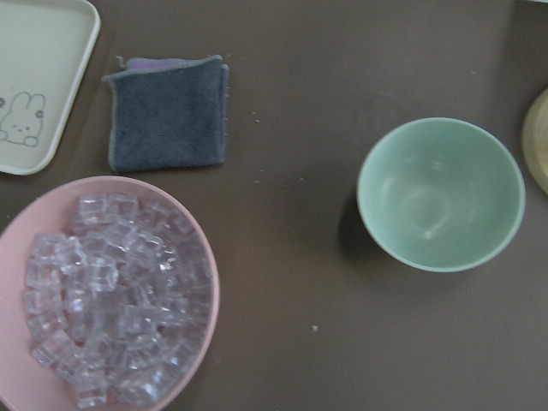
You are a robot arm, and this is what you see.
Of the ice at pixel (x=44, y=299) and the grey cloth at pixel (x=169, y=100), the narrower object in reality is the ice.
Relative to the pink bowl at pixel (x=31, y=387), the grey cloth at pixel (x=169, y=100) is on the right in the image.
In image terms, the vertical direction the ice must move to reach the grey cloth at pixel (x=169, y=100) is up.
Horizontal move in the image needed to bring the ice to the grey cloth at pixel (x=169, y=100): right.
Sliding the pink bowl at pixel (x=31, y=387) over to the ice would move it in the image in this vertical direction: up.
